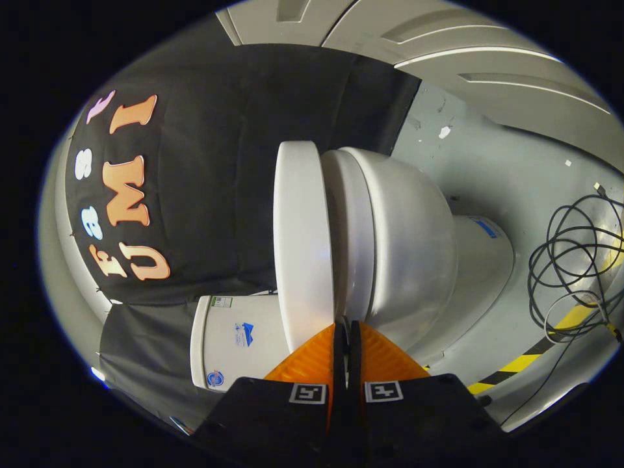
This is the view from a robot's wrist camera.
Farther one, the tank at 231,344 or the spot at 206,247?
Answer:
spot at 206,247
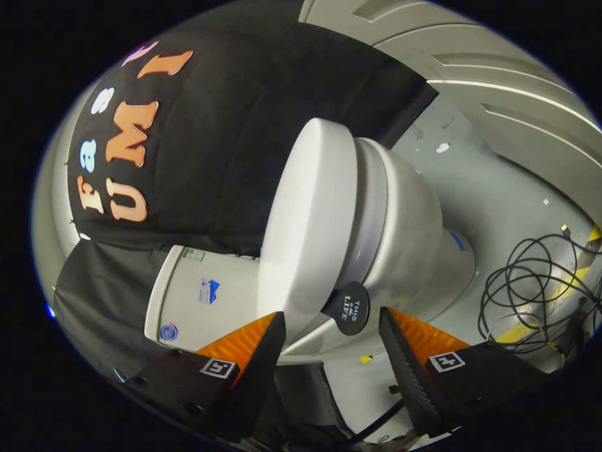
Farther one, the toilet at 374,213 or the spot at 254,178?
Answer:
spot at 254,178
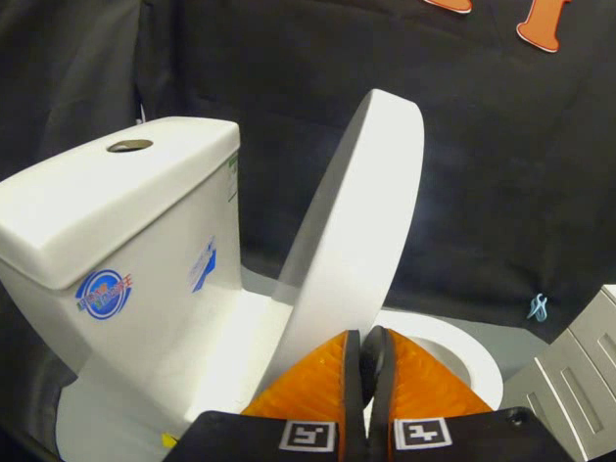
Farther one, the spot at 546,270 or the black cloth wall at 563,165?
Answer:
spot at 546,270
